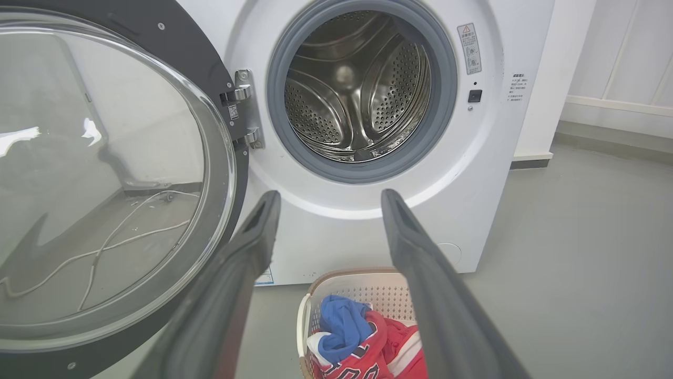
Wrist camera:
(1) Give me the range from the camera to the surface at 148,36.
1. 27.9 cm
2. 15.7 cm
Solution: 1. 27.9 cm
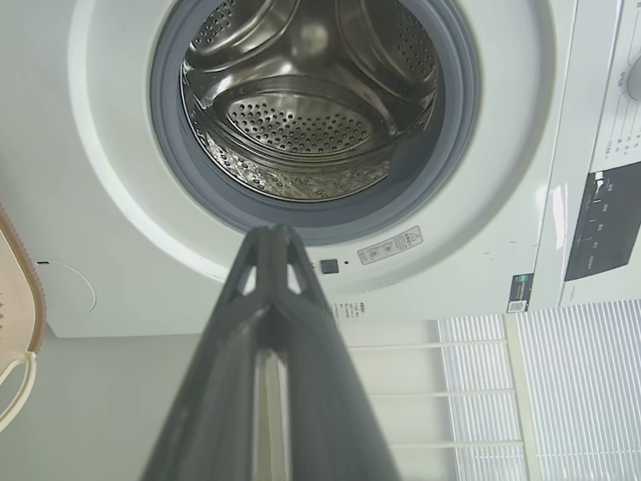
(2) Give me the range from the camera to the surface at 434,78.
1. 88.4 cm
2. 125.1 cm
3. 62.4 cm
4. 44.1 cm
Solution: 4. 44.1 cm
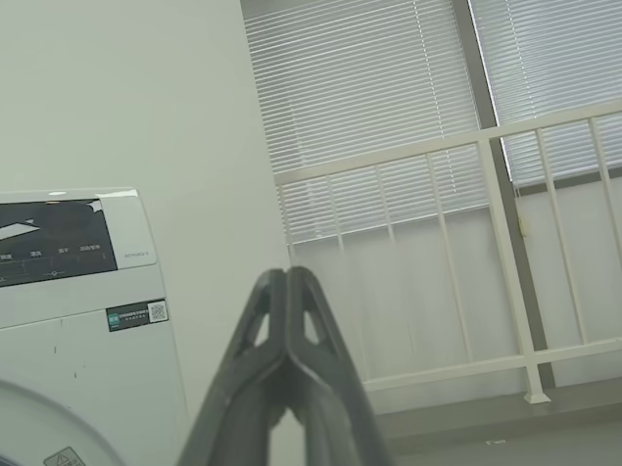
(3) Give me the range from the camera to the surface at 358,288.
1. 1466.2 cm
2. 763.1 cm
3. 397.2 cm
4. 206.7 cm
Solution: 4. 206.7 cm
